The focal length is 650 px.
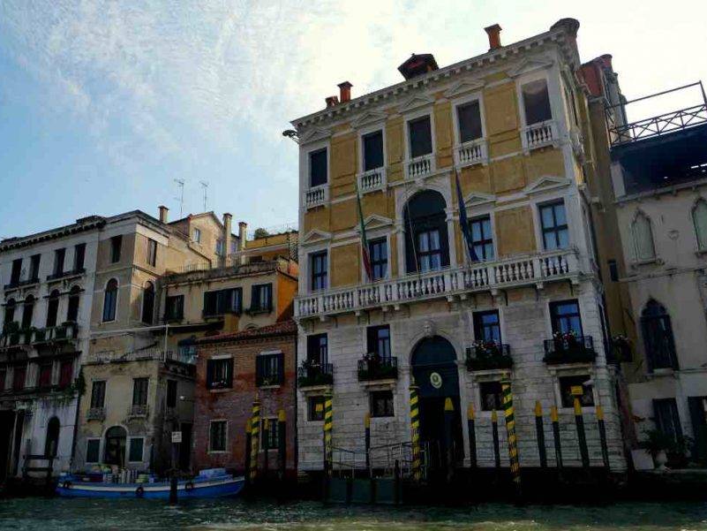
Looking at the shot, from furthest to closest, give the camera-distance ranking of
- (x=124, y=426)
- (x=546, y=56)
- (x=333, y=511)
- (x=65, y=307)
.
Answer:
1. (x=65, y=307)
2. (x=124, y=426)
3. (x=546, y=56)
4. (x=333, y=511)

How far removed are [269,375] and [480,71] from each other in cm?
1398

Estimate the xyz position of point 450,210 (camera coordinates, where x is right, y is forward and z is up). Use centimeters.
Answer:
(344, 2350, 195)

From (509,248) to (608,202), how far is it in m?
5.61

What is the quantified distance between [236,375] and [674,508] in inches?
624

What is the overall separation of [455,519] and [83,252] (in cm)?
2849

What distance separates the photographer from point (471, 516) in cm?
1654

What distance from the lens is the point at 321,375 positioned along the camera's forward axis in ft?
77.9

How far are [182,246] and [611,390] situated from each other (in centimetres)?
2678

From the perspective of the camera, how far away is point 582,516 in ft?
52.3

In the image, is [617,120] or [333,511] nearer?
[333,511]

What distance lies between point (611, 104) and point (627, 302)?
33.3 feet

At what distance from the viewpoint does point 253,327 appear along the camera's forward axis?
103ft

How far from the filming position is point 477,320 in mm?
21847

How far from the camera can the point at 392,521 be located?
16.1m

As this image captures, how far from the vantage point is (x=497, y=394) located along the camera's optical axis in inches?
824

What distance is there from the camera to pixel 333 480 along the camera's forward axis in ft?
66.4

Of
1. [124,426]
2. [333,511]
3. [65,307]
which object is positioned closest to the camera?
[333,511]

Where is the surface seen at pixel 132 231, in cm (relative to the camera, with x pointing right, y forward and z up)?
(-1219, 3524, 190)

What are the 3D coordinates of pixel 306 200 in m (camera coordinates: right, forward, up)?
(-1.95, 26.96, 2.71)

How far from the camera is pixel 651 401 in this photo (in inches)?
875

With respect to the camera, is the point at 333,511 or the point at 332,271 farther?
the point at 332,271

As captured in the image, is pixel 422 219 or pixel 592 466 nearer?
pixel 592 466
